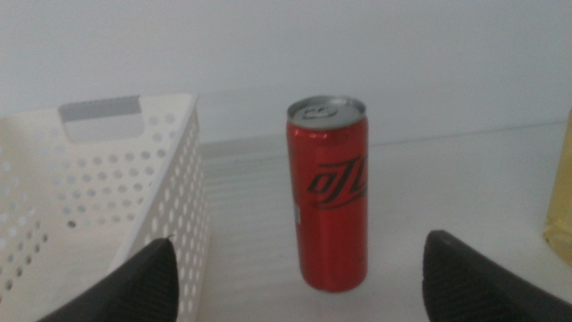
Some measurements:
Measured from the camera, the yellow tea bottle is 32 centimetres away.
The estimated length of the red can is 15 centimetres.
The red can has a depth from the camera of 25 centimetres.
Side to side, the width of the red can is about 5 centimetres.
